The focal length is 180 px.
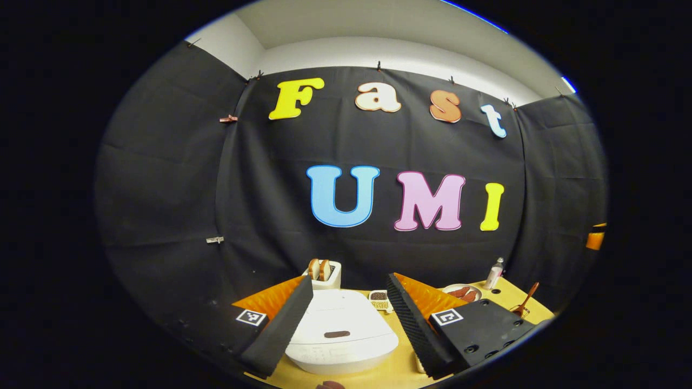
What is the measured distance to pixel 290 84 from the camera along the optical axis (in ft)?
2.587

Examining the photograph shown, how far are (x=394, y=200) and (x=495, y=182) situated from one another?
57.1 centimetres

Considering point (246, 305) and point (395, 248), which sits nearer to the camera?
point (246, 305)

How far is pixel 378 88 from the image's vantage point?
764 millimetres

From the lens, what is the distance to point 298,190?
2.587 feet

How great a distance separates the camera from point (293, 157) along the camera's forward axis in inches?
30.87

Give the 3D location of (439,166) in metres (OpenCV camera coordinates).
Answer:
(0.437, -0.170, 0.718)

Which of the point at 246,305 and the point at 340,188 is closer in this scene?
the point at 246,305

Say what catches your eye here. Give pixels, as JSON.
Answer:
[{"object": "closed rice cooker", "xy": [340, 335]}]

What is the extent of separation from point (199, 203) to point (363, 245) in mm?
843

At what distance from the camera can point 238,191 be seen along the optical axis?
0.785 metres

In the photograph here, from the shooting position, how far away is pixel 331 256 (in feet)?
2.563

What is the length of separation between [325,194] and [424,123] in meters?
0.634

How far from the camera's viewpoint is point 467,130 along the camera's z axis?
2.251 feet

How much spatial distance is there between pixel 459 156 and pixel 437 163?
13.4 cm

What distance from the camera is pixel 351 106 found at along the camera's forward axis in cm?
78.0

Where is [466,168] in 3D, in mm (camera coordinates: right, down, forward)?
(583, -165, 688)

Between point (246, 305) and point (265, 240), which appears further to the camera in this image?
point (265, 240)
